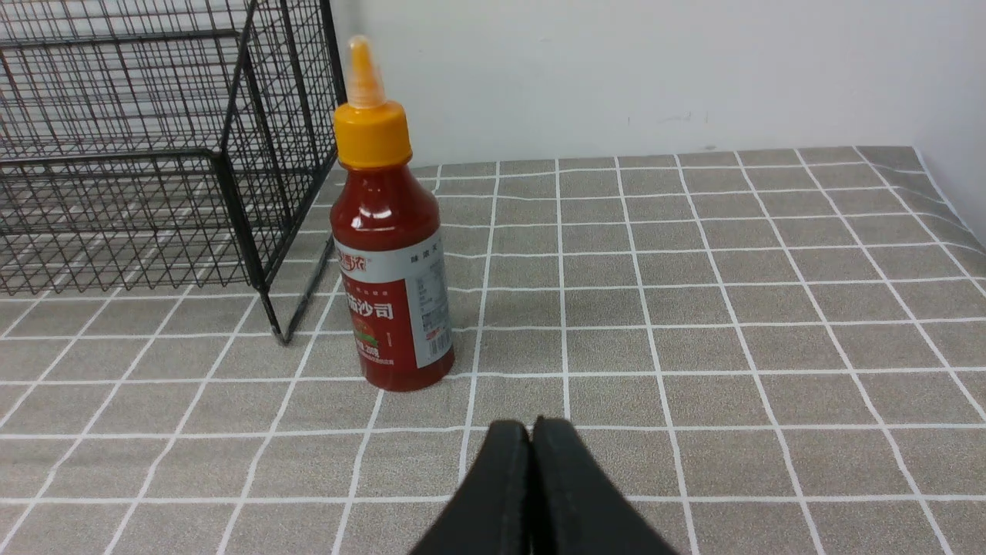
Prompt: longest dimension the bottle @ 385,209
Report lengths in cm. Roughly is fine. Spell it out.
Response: Seventeen centimetres.

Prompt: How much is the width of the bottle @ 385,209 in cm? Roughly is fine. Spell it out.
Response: Five centimetres.

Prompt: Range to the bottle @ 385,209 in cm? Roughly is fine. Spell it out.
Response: Thirty-one centimetres.

